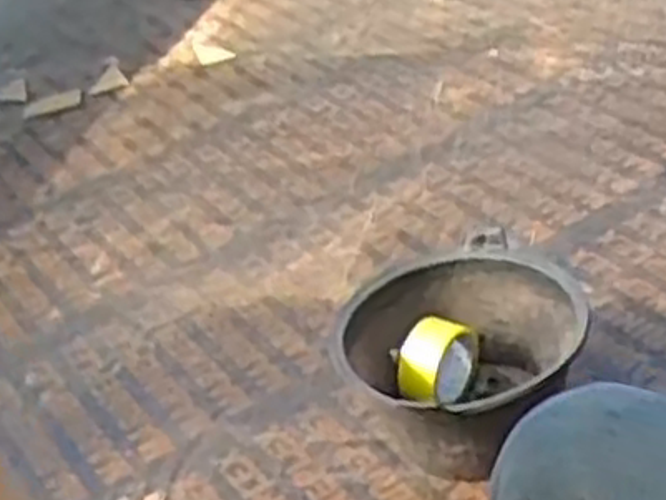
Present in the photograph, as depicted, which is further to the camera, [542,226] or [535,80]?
[535,80]

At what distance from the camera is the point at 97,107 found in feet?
7.22

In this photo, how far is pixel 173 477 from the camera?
1.25 meters

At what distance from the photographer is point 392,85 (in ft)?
6.38

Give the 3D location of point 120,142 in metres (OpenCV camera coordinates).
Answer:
(-0.366, -0.185, 2.027)

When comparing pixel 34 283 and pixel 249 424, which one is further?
pixel 34 283

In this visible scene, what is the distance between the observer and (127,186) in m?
1.89

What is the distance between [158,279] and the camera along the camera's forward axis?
1604 mm

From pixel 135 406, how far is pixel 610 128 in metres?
0.82

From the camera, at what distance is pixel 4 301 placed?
1.67 meters

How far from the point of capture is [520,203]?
1.56 metres

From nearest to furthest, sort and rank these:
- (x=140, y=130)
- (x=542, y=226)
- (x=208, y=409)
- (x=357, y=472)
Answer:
(x=357, y=472) < (x=208, y=409) < (x=542, y=226) < (x=140, y=130)

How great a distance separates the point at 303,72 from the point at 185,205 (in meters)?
0.44

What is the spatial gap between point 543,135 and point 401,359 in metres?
0.64

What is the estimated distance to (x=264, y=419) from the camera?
4.255 feet

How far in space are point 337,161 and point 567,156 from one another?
0.36 meters

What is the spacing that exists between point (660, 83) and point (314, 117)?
573mm

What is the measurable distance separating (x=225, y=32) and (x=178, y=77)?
19.9 centimetres

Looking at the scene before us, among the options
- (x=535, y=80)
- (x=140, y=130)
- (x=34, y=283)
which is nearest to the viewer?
(x=34, y=283)

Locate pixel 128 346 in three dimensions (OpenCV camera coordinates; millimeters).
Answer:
(-261, 125, 1479)

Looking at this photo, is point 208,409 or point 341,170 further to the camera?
point 341,170

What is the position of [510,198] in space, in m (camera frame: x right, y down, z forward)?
(0.250, -0.073, 1.578)

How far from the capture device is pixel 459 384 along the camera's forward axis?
1222 mm
